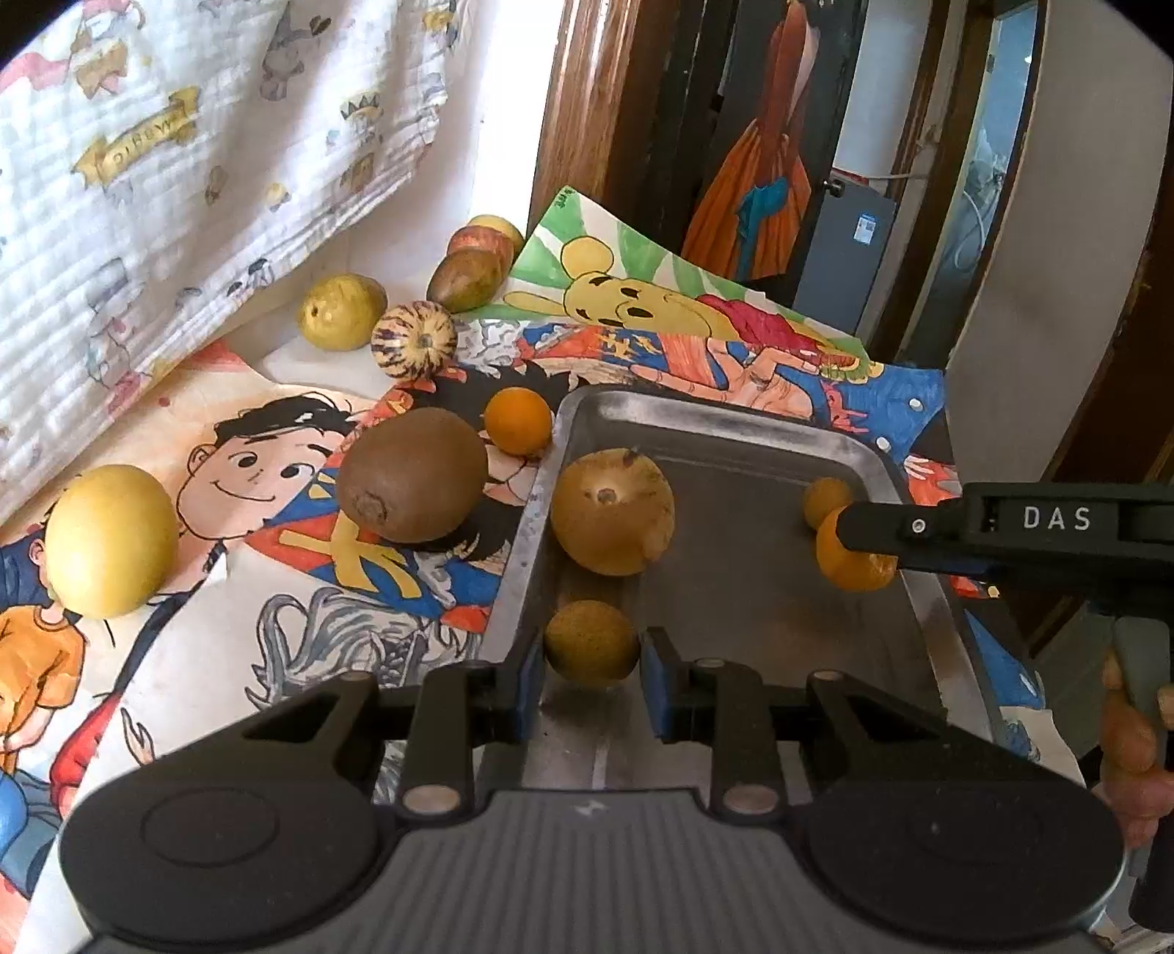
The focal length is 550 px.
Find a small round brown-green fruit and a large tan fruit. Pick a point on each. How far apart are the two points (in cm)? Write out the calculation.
Small round brown-green fruit: at (593, 647), depth ≈ 14.1 cm
Large tan fruit: at (613, 518), depth ≈ 20.2 cm
Offset across the image ≈ 3.4 cm
Depth offset = 20.2 - 14.1 = 6.1 cm
Distance = √(offset across the image² + depth offset²) = √(3.4² + 6.1²) = 7.0 cm
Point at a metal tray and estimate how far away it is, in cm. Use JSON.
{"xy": [739, 588], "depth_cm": 22.7}
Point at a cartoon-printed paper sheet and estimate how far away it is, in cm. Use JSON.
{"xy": [234, 442], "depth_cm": 24.6}
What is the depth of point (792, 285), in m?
1.342
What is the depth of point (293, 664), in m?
0.155
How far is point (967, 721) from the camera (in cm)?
17.2
